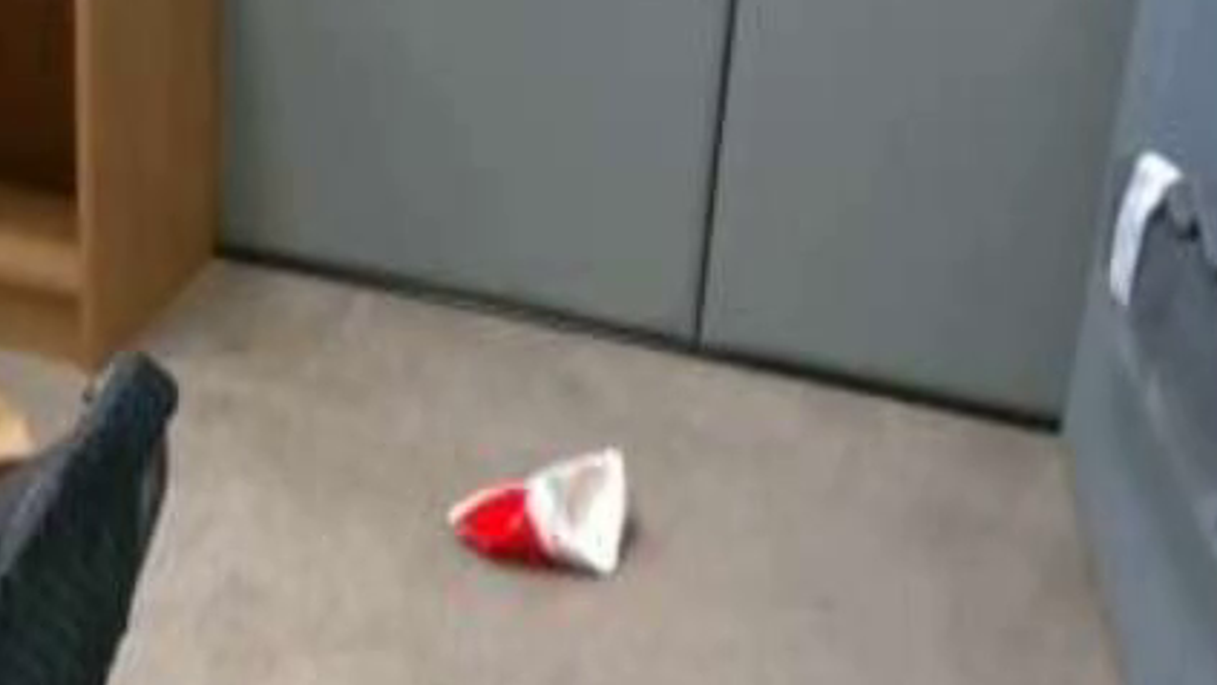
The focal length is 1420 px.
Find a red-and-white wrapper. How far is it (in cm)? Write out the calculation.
Pixel: (550, 519)
Edge pixels: (450, 513), (625, 513)
Span in pixels = 625 − 450 = 175 px
Physical span ≈ 13.8 cm
Depth = focal length × physical span ÷ span in pixels = 1420 × 13.8 ÷ 175 = 112.0 cm
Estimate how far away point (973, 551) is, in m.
1.222
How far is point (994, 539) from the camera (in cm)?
124.9
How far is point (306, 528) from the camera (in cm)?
109.6
